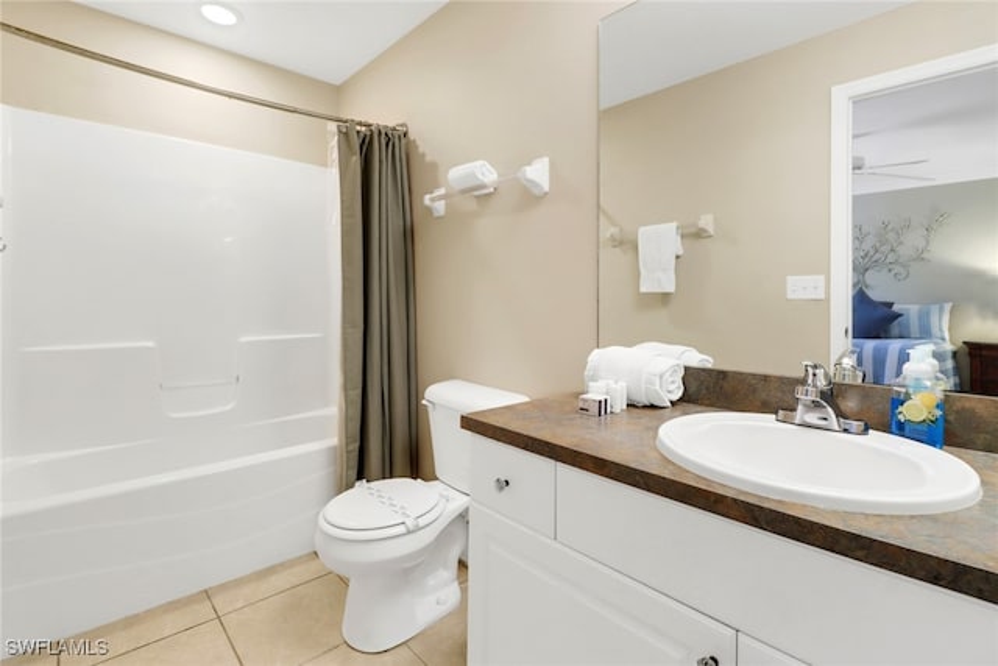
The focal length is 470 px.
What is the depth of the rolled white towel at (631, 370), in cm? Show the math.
Endpoints: (586, 362), (684, 390)
Real size ≈ 26.9 cm
Size in pixels = sqrt((684 - 586)^2 + (390 - 362)^2) = 102 px
Distance = focal length * real size / size in pixels = 470 * 26.9 / 102 = 124.0 cm
